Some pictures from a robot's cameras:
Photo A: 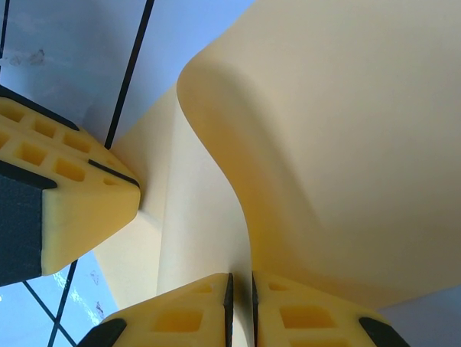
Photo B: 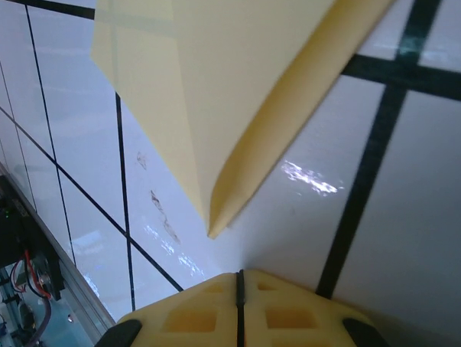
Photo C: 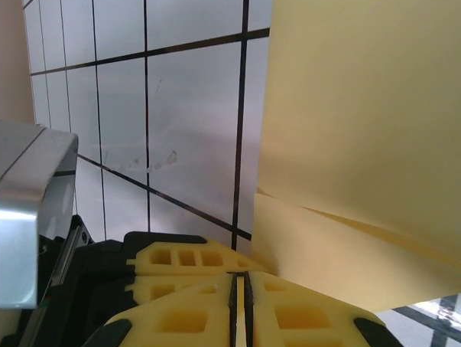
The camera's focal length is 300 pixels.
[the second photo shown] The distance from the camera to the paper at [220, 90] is 8.1cm.
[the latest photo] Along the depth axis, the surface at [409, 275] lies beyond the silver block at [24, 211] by 2.2cm.
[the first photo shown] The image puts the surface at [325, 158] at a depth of 8.7cm.
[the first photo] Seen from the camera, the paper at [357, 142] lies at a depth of 8.2cm.
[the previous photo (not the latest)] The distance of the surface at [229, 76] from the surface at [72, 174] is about 15.7cm.
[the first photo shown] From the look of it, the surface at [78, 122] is 14.3cm from the camera.
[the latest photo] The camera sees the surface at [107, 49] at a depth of 26.6cm.
